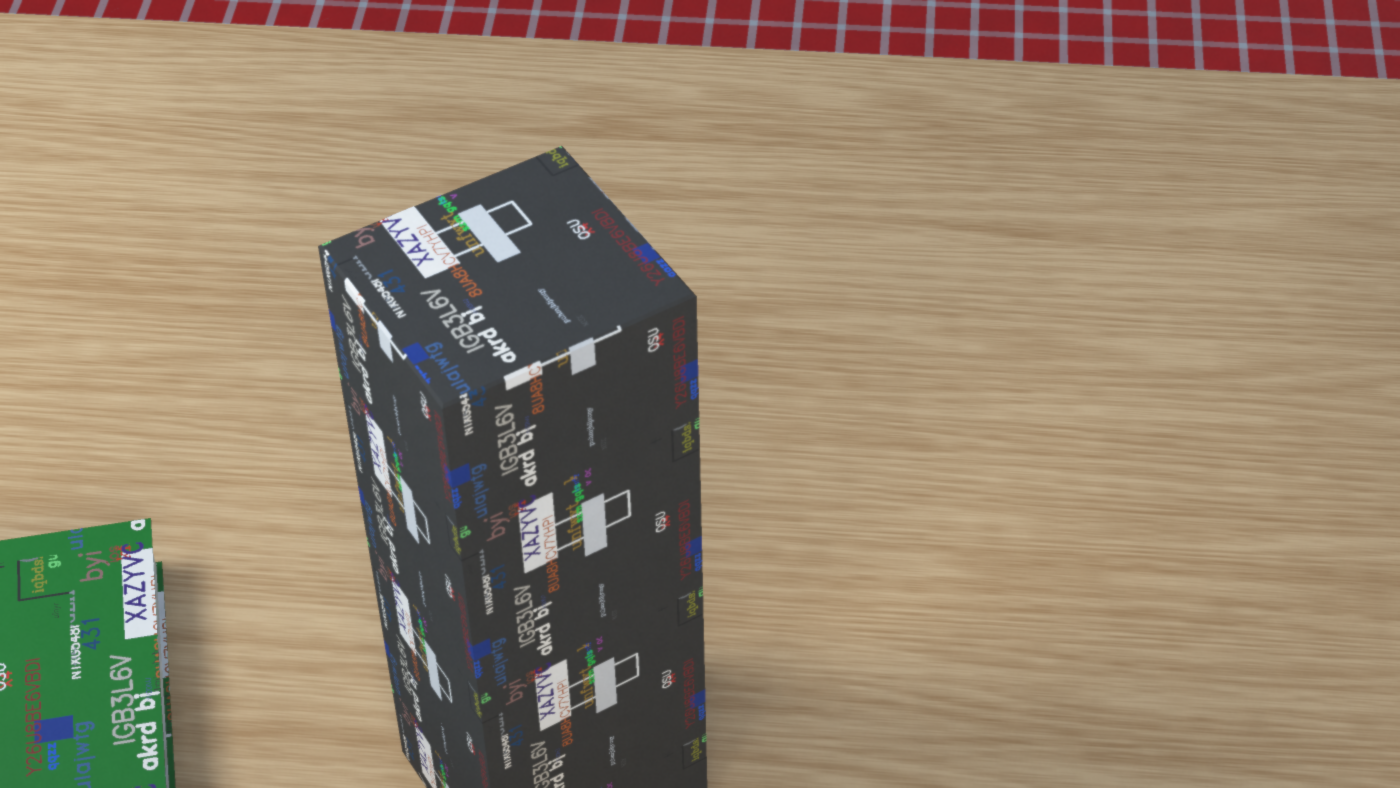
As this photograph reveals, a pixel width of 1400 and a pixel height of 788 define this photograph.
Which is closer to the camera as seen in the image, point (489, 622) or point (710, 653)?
point (489, 622)

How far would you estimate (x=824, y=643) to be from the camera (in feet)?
2.81

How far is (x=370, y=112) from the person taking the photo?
1049mm

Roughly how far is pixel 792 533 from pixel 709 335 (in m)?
0.10

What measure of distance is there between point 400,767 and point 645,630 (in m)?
0.13

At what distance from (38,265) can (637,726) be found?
357mm

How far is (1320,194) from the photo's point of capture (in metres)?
1.01

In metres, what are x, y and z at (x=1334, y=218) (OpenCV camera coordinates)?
(0.245, -0.068, 0.997)

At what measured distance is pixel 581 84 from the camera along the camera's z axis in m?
1.06

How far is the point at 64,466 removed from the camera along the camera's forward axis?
36.13 inches

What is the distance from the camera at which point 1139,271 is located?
0.98 meters

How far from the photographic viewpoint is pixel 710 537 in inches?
35.06

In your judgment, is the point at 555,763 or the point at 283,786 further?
the point at 283,786

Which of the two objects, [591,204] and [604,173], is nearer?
[591,204]

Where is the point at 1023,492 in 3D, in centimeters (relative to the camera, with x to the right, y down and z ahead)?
(11.3, 3.4, 90.3)

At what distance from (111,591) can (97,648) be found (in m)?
0.02

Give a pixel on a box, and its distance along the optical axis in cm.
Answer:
[528, 482], 66.4 cm

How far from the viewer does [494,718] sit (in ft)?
2.37
